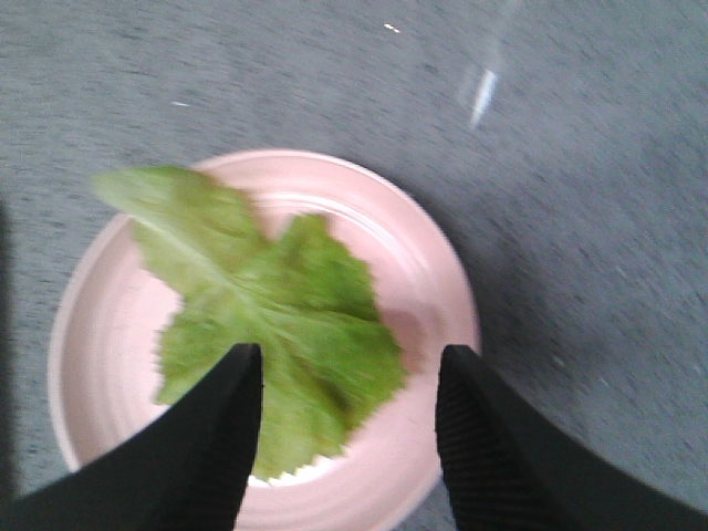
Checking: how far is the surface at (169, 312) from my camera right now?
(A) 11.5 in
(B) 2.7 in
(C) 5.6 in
A
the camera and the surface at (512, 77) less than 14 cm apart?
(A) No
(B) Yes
A
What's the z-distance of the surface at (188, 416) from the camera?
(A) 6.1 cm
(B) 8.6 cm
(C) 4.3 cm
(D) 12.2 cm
B
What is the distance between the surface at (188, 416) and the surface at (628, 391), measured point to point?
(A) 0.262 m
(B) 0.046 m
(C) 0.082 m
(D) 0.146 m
A
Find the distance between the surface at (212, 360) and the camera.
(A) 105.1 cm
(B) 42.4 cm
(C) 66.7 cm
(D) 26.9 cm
D
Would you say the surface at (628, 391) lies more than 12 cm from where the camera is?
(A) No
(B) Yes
B
